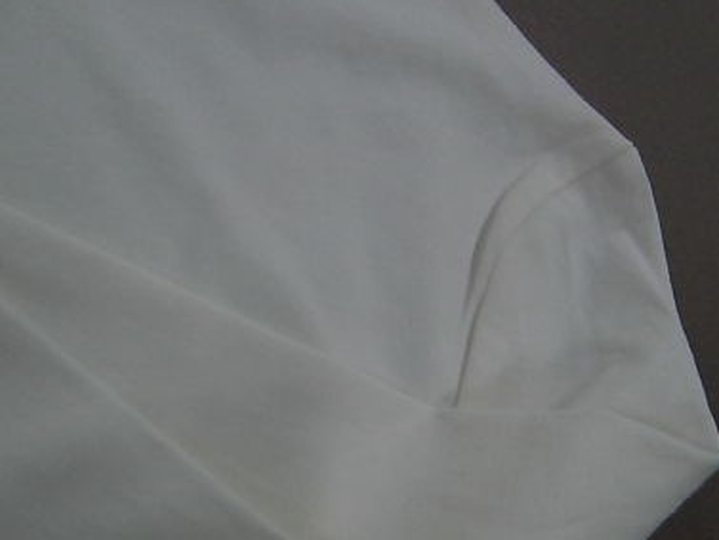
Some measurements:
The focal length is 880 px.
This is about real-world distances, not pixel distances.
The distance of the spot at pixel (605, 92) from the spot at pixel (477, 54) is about 2.0 in.
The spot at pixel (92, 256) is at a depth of 7.7 in.
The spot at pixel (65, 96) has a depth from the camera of 8.0 in.
